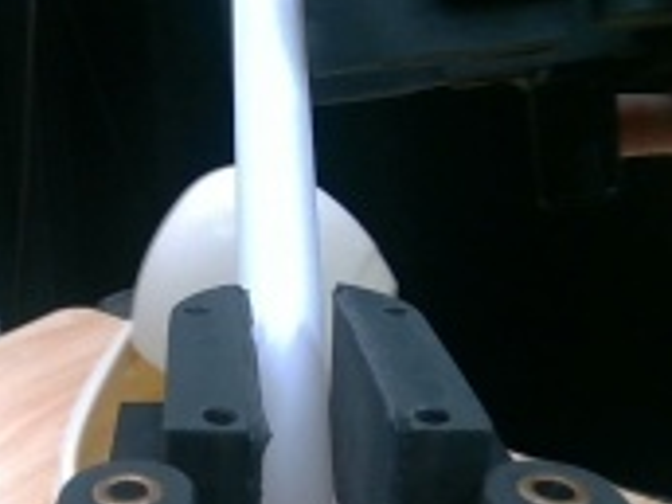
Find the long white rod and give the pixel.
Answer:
(271, 80)
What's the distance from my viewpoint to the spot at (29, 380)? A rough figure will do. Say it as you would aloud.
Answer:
fifty-six centimetres
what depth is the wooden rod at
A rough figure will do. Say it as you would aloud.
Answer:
not visible
